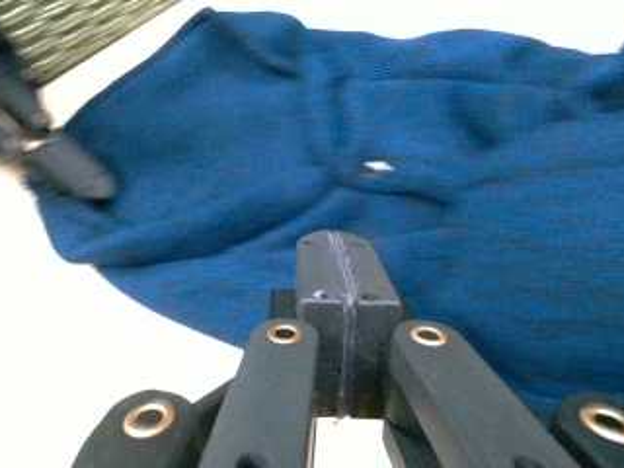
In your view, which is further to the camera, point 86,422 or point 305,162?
point 305,162

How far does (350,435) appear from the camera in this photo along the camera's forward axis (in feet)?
0.477

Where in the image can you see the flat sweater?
[480,225]

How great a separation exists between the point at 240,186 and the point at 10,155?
0.104 metres

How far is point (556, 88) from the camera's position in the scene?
0.193 metres

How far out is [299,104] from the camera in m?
0.225

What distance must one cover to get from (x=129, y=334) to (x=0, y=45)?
5.84 inches

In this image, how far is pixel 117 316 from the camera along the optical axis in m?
0.188

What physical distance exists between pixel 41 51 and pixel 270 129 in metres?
0.188

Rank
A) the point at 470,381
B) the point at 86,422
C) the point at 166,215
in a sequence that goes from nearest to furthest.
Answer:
1. the point at 470,381
2. the point at 86,422
3. the point at 166,215

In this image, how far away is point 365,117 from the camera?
210mm

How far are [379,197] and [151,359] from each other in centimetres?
12.0

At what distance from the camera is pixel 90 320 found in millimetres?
189

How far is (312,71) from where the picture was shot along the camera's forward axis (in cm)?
22.7

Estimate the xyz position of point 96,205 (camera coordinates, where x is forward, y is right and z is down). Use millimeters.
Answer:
(213, -112, -15)

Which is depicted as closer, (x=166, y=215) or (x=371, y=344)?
(x=371, y=344)

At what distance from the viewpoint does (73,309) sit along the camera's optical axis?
0.635 feet

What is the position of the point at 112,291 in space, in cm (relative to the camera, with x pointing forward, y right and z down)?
(19.6, -9.5, 2.7)
